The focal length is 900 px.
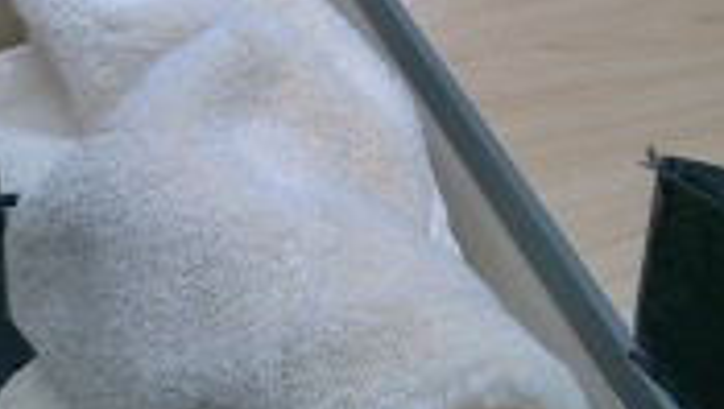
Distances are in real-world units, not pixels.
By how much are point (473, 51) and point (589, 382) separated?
0.210 metres

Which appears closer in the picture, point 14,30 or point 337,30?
point 337,30

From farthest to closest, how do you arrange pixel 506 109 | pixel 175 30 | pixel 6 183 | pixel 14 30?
pixel 506 109 > pixel 14 30 > pixel 175 30 > pixel 6 183

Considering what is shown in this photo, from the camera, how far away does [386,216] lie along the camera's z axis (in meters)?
0.177

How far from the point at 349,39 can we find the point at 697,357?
0.153 meters

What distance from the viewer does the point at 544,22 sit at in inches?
16.66

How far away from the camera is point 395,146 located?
0.711 feet

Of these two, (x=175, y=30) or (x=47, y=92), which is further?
(x=47, y=92)

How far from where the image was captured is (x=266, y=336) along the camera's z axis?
15.4 cm

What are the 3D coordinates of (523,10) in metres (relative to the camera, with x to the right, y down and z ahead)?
(0.073, -0.090, 0.425)

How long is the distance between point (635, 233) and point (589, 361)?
0.150 meters

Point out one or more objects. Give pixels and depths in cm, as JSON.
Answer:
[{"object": "towels", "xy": [246, 204], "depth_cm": 16.4}]

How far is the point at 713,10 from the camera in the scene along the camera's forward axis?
0.460 m

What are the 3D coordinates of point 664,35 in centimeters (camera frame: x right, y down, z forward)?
(13.9, -8.0, 43.9)

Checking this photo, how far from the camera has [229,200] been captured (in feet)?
0.538

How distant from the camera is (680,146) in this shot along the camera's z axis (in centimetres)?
39.4

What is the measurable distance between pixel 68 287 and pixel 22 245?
0.044 ft

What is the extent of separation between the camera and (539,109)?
387 mm
